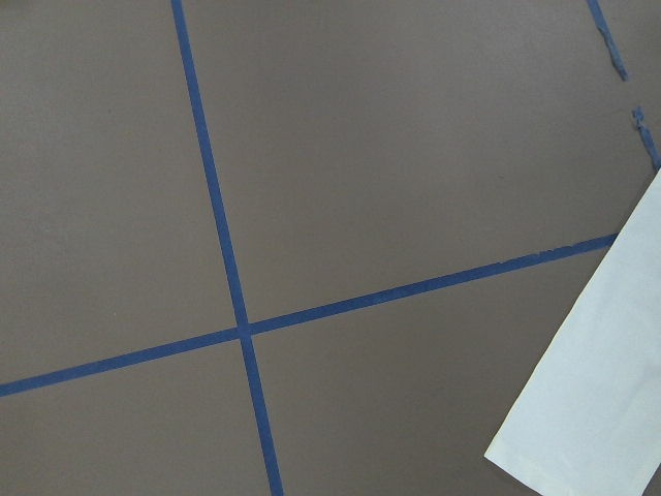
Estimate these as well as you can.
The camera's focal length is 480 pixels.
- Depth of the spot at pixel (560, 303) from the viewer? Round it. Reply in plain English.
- About 42 cm from the camera.
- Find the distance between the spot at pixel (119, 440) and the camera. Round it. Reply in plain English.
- 40 cm.
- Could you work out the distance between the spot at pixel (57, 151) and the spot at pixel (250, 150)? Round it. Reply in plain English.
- 18 cm or so.
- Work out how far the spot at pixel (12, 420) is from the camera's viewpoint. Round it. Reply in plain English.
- The depth is 40 cm.
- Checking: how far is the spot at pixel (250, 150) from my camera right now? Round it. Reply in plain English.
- It's about 44 cm away.
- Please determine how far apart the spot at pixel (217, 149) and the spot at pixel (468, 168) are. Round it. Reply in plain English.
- roughly 23 cm
